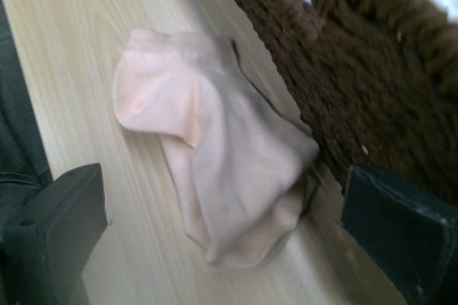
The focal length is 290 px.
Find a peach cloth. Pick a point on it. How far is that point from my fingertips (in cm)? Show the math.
Where the fingertips would meet: pixel (220, 175), depth ≈ 11.2 cm
Peach cloth: pixel (239, 155), depth ≈ 15.3 cm
Ahead = object depth - fingertip depth = 15.3 - 11.2 = 4.1 cm
Right of the fingertips ≈ 1.4 cm
Down from the fingertips ≈ -0.8 cm
Straight-line distance = sqrt(ahead^2 + right^2 + down^2) = sqrt(4.1^2 + 1.4^2 + (-0.8)^2) = 4.4 cm
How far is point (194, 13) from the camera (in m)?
0.21
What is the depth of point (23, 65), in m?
0.22
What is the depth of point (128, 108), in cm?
17.9
